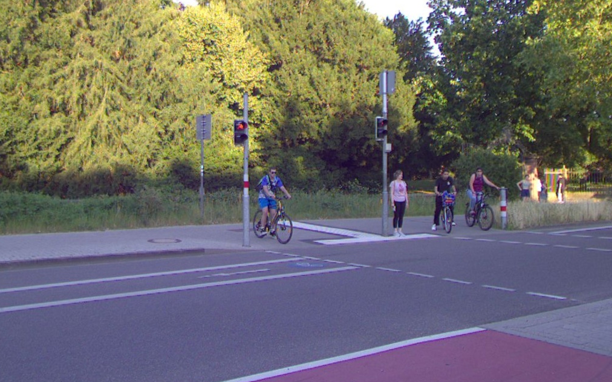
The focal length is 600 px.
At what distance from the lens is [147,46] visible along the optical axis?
32567mm

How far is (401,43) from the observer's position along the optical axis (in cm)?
5986

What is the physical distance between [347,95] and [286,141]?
18.7 feet

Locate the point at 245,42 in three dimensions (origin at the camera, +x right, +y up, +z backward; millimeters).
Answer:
(-4330, 10177, -41660)

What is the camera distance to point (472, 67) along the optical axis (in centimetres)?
4825

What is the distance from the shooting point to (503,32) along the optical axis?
4751 cm

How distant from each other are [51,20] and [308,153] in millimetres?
18199

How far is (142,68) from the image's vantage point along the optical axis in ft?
111

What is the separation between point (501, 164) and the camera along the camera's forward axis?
36.9 metres

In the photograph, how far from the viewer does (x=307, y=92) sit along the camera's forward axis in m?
38.3

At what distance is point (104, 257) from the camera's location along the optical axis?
36.7 ft

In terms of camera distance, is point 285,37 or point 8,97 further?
point 285,37

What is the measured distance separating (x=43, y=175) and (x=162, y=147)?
314 inches

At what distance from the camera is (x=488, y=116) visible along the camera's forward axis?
4904cm

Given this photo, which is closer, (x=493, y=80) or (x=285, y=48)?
(x=285, y=48)

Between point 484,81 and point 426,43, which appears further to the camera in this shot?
point 426,43

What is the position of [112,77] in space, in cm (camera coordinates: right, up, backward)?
(-1164, 659, -3437)

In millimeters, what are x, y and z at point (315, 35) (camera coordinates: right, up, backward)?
(595, 10384, -41463)

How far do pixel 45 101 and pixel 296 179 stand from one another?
16.2m

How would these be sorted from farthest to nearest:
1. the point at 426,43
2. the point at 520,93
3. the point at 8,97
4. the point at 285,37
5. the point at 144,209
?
the point at 426,43, the point at 520,93, the point at 285,37, the point at 8,97, the point at 144,209

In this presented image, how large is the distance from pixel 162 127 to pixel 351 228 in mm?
21693

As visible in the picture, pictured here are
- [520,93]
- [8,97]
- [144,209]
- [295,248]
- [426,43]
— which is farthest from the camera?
[426,43]

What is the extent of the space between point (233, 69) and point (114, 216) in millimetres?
22015
